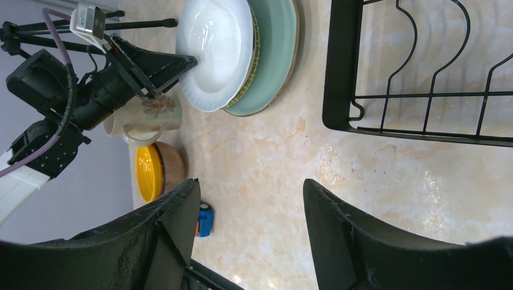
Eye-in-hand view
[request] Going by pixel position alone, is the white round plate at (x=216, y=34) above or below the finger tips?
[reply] above
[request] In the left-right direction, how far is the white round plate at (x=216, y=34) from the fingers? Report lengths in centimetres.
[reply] 5.8 centimetres left
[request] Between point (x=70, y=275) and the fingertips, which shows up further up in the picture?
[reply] the fingertips
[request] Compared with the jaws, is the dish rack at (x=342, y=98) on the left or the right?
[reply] right
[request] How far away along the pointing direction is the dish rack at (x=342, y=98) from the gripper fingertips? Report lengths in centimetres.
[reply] 11.8 centimetres
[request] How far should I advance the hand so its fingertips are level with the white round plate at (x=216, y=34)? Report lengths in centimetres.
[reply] 31.3 centimetres
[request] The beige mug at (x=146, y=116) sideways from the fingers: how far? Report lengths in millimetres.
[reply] 211 millimetres left
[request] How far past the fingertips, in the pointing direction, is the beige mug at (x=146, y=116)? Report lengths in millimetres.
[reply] 296 millimetres
